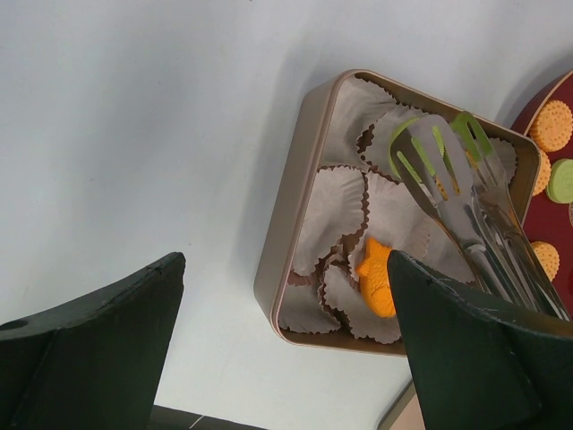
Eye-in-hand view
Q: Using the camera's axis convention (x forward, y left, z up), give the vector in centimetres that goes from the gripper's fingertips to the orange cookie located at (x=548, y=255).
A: (19.5, -25.9, -2.0)
